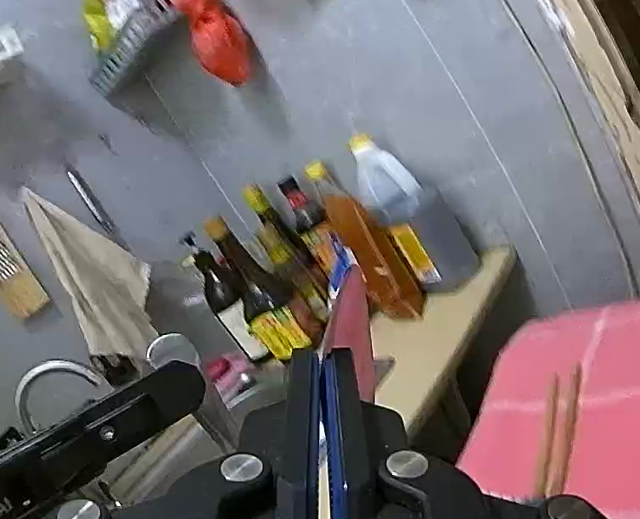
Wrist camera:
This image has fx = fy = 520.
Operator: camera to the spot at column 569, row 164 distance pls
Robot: About 60.1 centimetres.
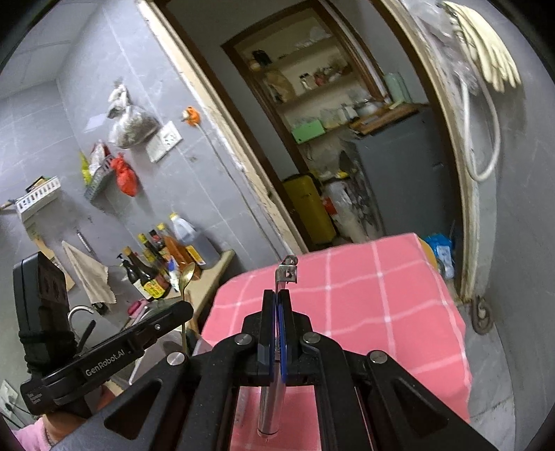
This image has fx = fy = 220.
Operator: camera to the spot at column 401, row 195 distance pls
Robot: About 92.2 centimetres.
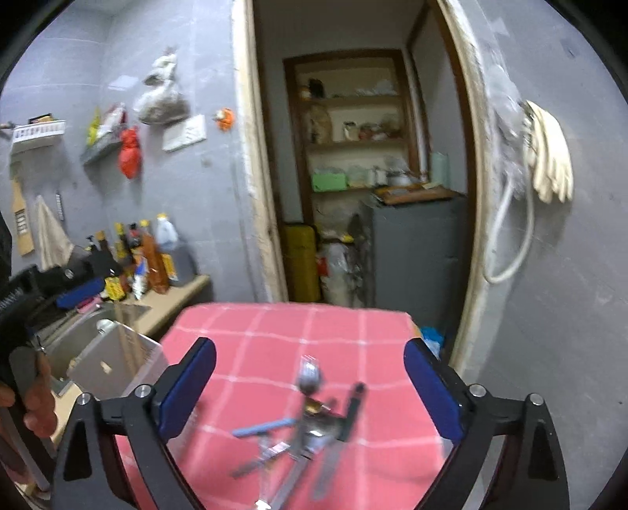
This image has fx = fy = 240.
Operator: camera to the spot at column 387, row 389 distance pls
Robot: About 30.7 centimetres.
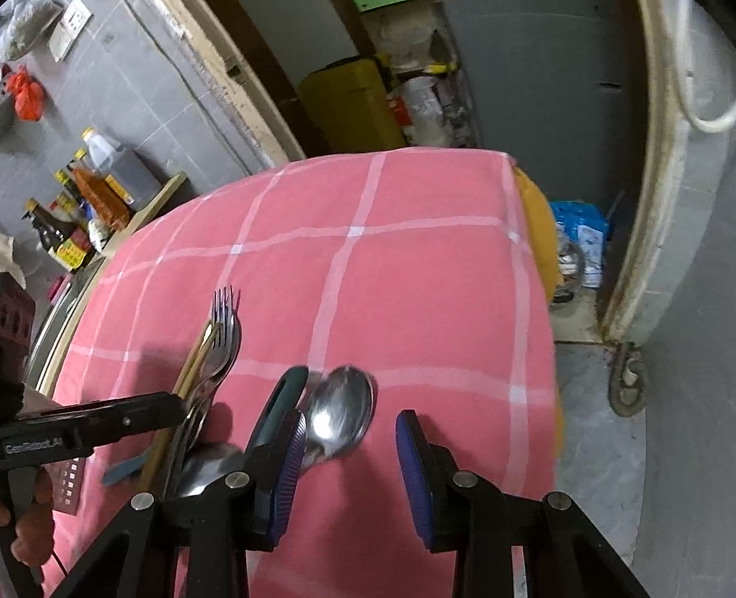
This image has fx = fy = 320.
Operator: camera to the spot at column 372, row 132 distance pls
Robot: About 127.2 centimetres.
